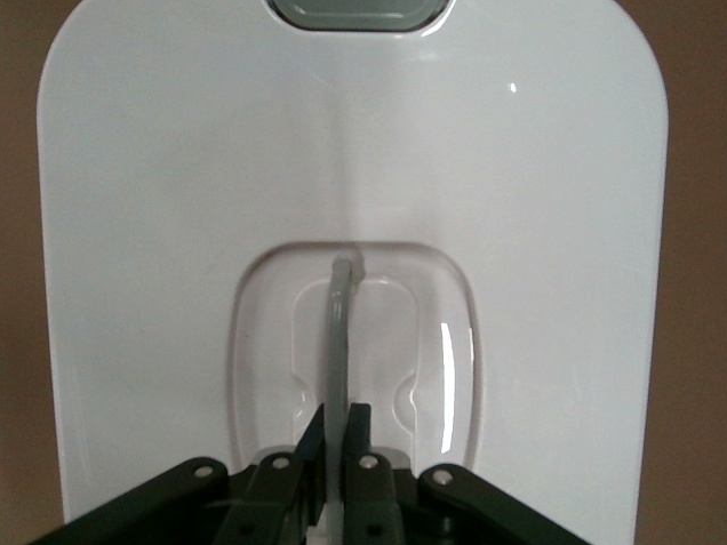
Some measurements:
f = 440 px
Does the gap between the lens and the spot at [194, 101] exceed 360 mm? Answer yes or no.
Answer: no
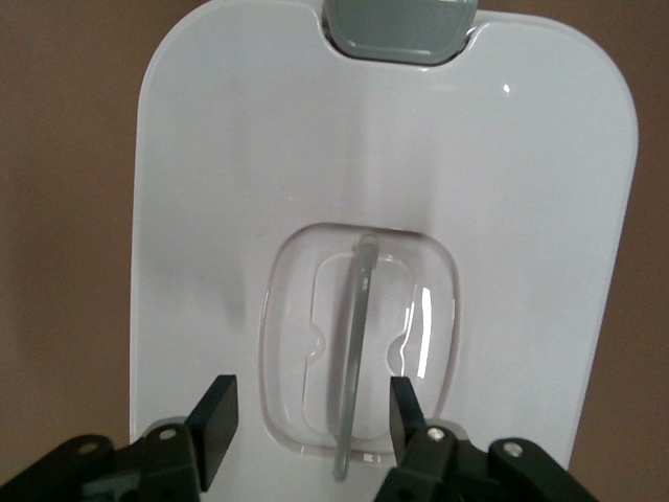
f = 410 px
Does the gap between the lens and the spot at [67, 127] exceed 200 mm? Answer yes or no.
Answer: yes
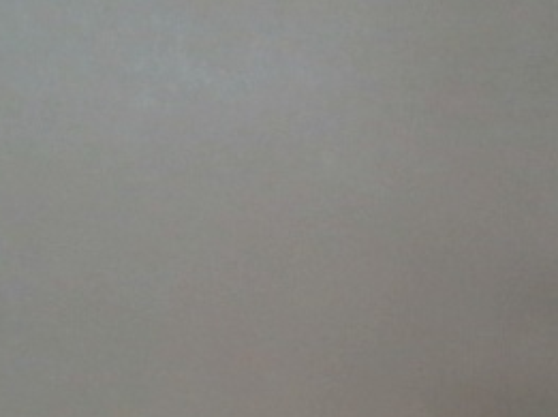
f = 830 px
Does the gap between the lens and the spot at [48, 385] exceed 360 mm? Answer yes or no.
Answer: yes
